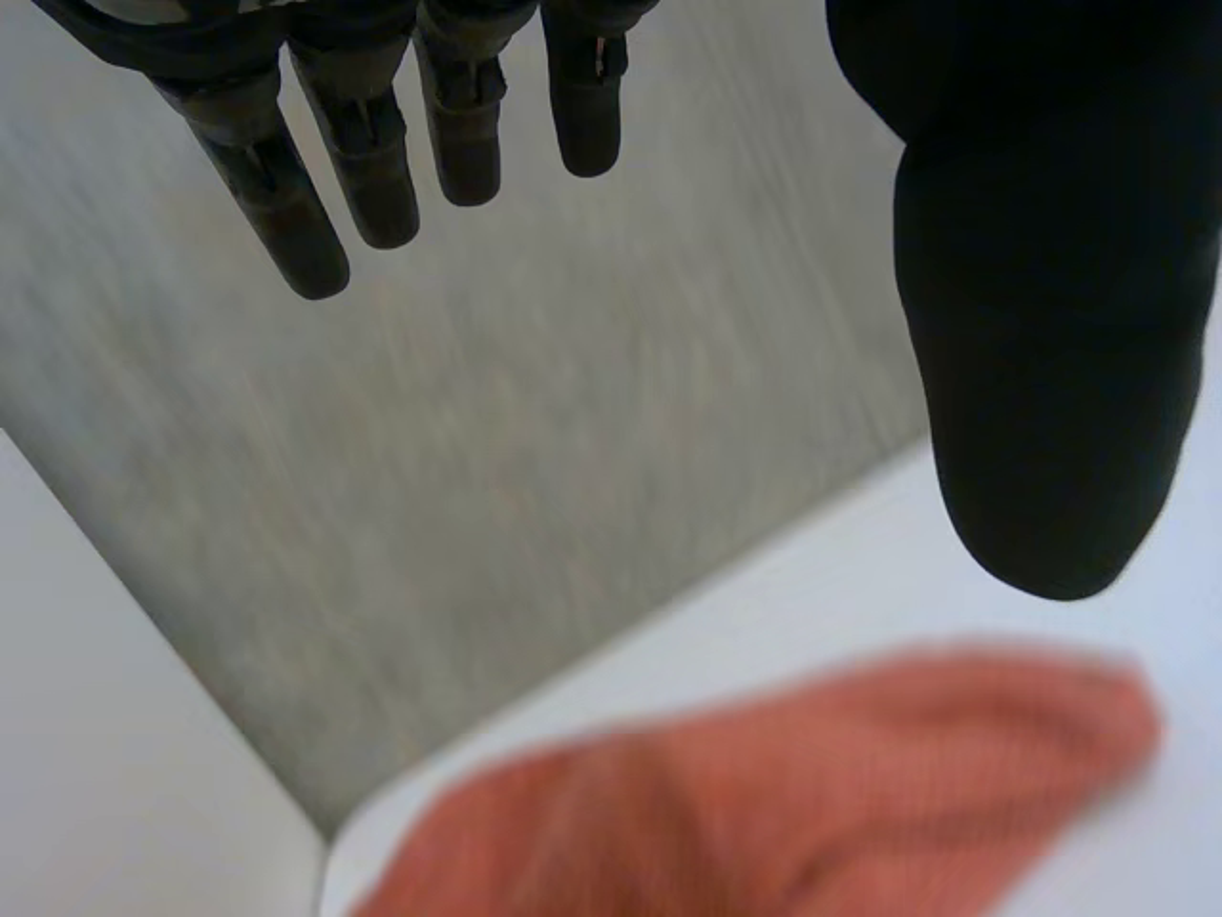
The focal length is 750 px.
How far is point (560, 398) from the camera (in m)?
0.576
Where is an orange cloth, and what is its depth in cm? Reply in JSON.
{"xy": [802, 805], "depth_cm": 29.2}
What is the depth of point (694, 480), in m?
0.615
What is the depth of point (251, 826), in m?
0.487
